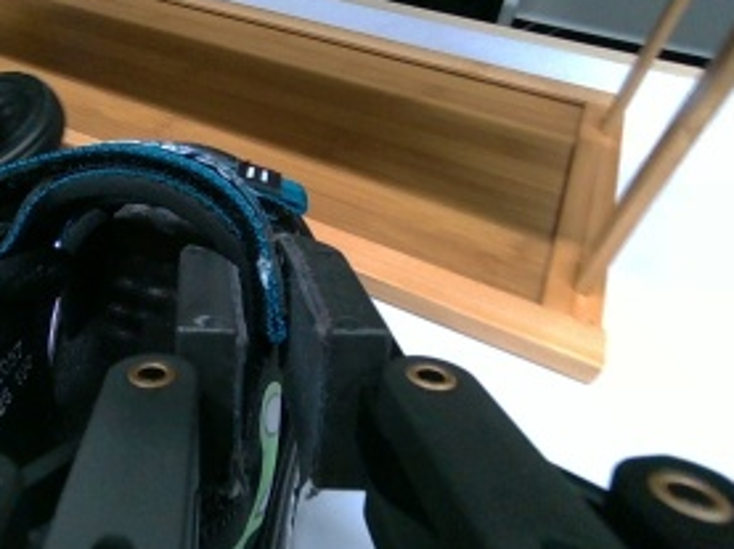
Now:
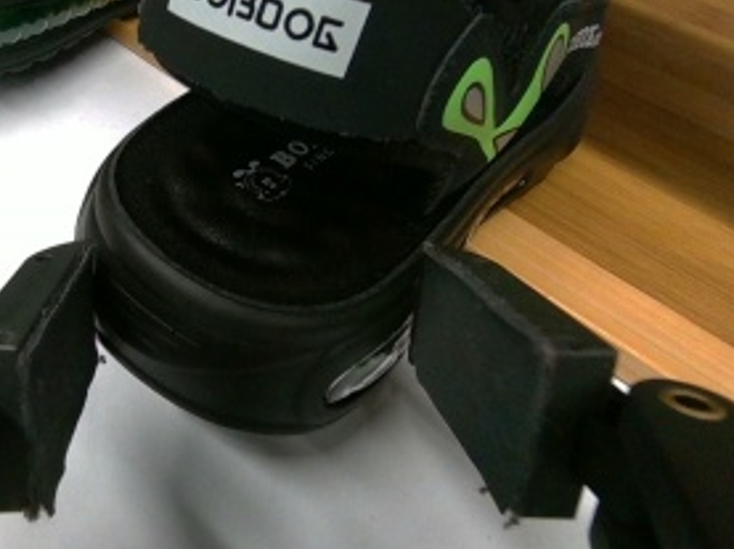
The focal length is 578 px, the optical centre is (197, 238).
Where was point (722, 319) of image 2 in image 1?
[450, 261]
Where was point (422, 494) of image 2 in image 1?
hidden
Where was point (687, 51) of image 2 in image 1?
[423, 113]
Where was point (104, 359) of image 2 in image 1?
hidden
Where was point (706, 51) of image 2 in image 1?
[434, 111]
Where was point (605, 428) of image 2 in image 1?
on the gripper
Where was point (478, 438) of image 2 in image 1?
on the gripper
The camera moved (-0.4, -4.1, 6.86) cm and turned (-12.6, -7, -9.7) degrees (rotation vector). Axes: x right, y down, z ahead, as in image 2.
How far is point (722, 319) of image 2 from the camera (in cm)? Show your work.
Same point in image 1: (450, 261)
Lens distortion: small
Corrected for the turn = (450, 261) rotated by (12.6, 7, 9.7) degrees = (544, 183)
Disparity in x = 544 - 722 = -178 px
Pixels from centre = 544 - 197 = 347 px
Depth = (focal length · move right - pixels from centre · move ahead) / disparity = (578 · (-0.4) - 347 · 6.86) / (-178) = (-231.2 - 2380.42) / (-178) = -2611.62 / (-178) = 14.7 cm
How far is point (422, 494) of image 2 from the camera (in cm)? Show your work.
Same point in image 1: hidden, so can't triangulate
Estimated depth ≈ 12.2 cm
